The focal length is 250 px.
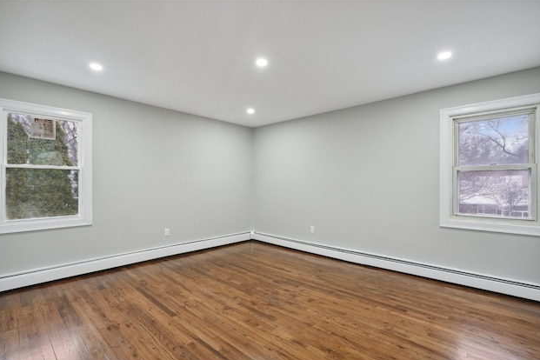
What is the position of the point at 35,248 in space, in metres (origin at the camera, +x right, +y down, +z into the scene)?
(-2.98, 0.87, 3.11)

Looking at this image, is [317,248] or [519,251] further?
[317,248]

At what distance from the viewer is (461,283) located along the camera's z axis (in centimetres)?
313

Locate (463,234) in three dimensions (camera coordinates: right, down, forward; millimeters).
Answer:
(2500, 704, 3168)

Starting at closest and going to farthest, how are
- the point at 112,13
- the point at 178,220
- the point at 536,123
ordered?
the point at 112,13
the point at 536,123
the point at 178,220

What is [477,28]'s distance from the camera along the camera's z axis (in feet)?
6.87

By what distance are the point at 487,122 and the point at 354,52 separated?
2.09 meters

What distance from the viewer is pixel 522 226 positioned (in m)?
2.82

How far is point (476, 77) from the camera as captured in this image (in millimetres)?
3054

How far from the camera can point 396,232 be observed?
369 centimetres

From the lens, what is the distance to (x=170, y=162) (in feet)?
14.6

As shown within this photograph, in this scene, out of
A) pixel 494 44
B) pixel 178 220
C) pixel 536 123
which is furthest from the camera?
pixel 178 220

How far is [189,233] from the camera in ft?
15.3

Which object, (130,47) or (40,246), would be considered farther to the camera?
(40,246)

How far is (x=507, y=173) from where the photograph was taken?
9.80 feet

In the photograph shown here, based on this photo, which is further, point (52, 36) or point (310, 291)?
point (310, 291)

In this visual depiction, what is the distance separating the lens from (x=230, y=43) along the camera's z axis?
233cm

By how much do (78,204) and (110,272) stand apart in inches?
42.3

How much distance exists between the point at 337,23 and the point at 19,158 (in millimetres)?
3965

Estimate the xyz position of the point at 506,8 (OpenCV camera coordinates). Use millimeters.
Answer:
(1788, -1299, 1864)

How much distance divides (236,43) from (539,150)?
3.49 metres

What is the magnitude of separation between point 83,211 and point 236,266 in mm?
2364

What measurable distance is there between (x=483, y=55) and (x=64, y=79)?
4.85 metres
